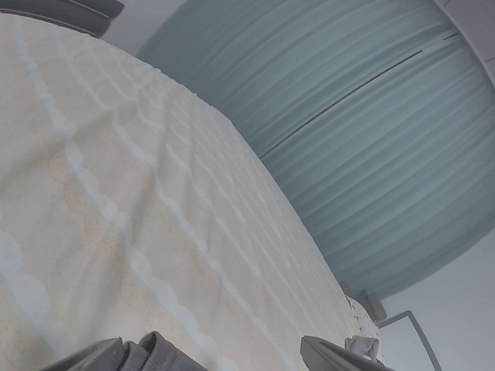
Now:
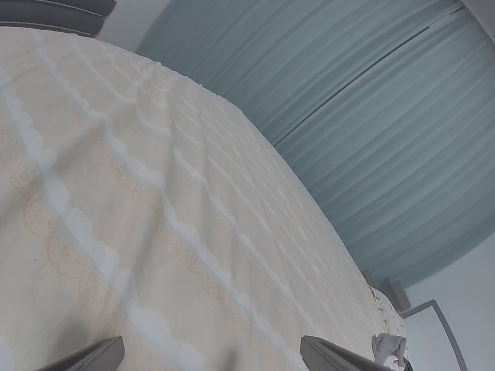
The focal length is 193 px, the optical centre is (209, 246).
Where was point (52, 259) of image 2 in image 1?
[66, 198]
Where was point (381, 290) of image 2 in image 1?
[358, 300]
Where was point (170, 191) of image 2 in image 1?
[160, 173]
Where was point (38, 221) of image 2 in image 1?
[58, 171]
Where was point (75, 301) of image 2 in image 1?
[81, 229]
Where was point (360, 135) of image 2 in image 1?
[342, 152]
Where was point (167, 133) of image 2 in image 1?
[161, 130]
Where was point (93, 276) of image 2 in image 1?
[96, 216]
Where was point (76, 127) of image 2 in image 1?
[89, 113]
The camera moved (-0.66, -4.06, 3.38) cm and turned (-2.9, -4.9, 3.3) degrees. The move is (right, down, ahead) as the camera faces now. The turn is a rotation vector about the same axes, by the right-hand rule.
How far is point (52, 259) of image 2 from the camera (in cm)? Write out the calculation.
Match in image 1: (66, 198)
Lens distortion: too large to triangulate
Estimated depth ≈ 8.6 cm
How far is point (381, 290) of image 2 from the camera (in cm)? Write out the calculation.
Match in image 1: (358, 300)
Lens distortion: too large to triangulate
Estimated depth ≈ 138.0 cm
